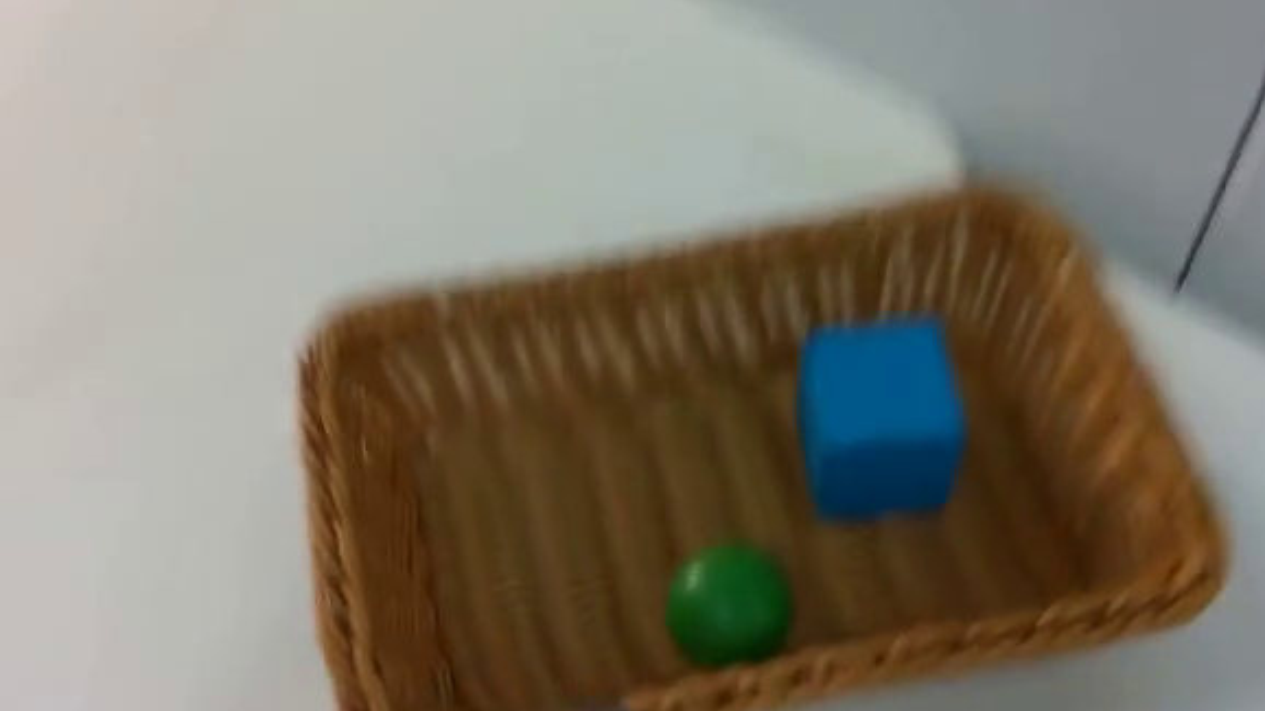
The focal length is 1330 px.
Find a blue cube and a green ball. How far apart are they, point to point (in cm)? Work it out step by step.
Blue cube: at (883, 425), depth ≈ 48.9 cm
Green ball: at (732, 600), depth ≈ 47.5 cm
Offset across the image ≈ 8.4 cm
Depth offset = 48.9 − 47.5 = 1.4 cm
Total distance = √(offset across the image² + depth offset²) = √(8.4² + 1.4²) = 8.5 cm
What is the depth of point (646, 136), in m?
0.687
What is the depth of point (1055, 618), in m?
0.444
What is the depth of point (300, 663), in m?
0.503
